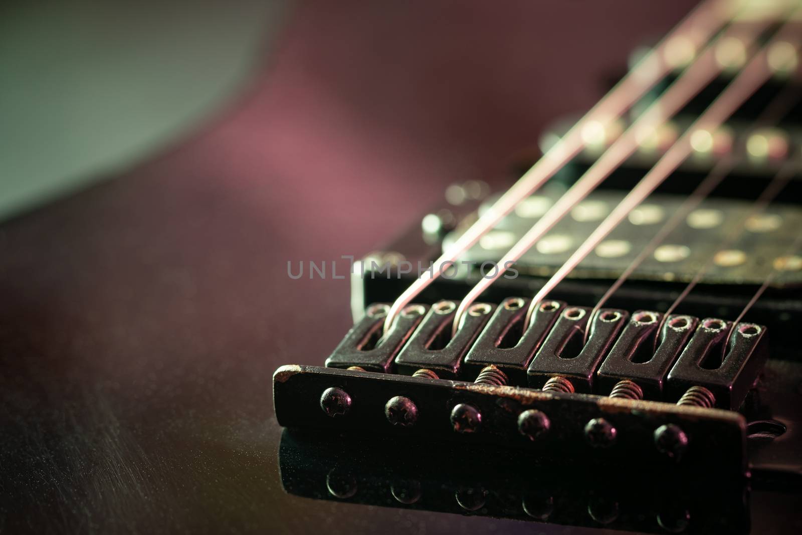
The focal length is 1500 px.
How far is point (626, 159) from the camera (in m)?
0.319
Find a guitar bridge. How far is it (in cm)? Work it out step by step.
Pixel: (538, 382)
Edges: (273, 378), (747, 390)
Size in pixels = √((747 - 273)² + (390 - 378)²) = 474 px
Real size ≈ 6.7 cm
Depth = focal length · real size / size in pixels = 1500 · 6.7 / 474 = 21.2 cm
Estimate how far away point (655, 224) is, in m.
0.278
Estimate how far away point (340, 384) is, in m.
0.216
